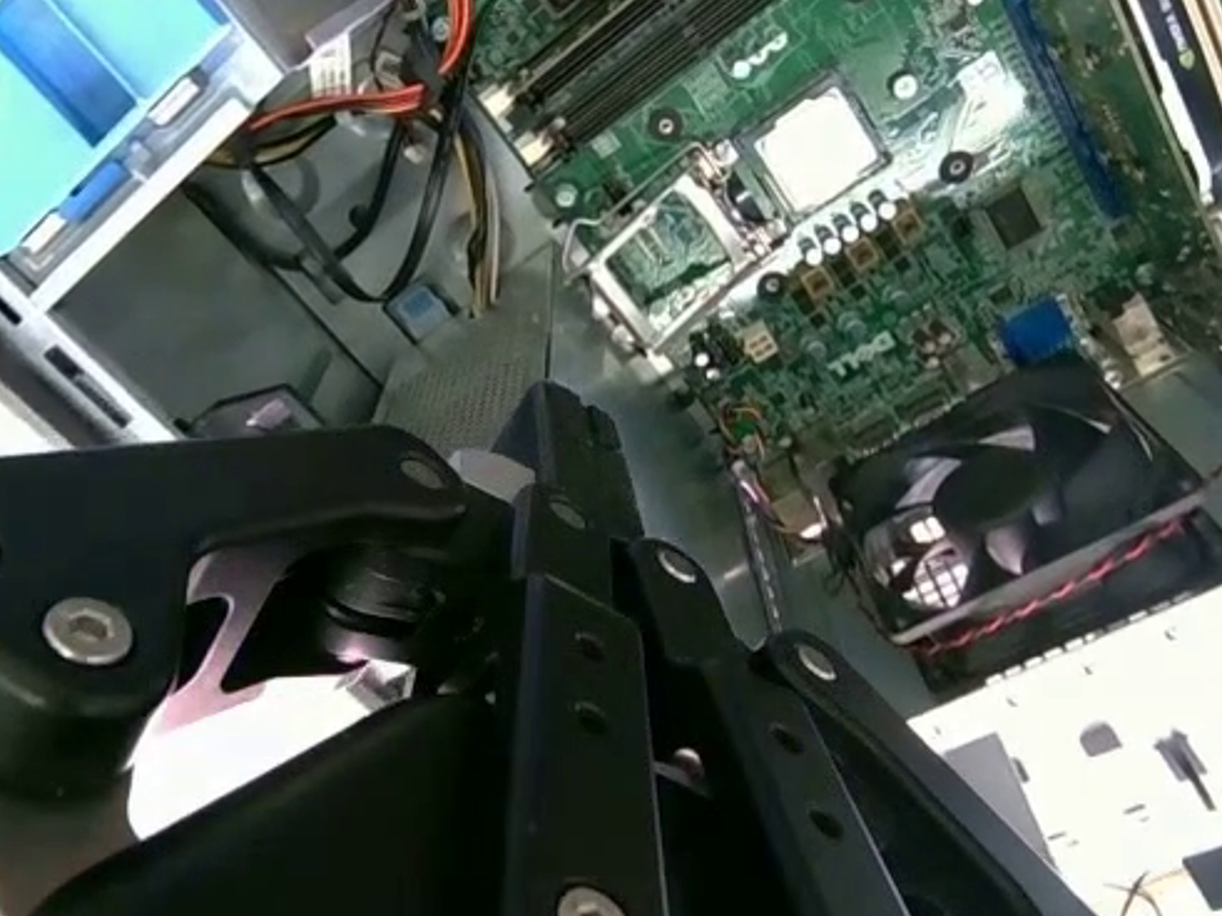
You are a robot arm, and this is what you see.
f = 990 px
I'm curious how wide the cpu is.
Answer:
I'd estimate 34 mm.
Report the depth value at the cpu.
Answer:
349 mm or so.
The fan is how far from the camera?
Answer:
Its depth is about 313 mm.
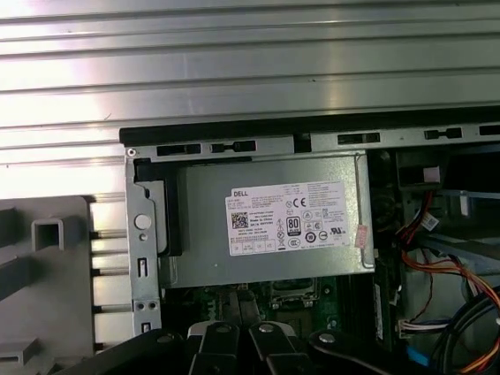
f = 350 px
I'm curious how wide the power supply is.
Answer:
I'd estimate 79 mm.
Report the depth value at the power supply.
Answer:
224 mm or so.
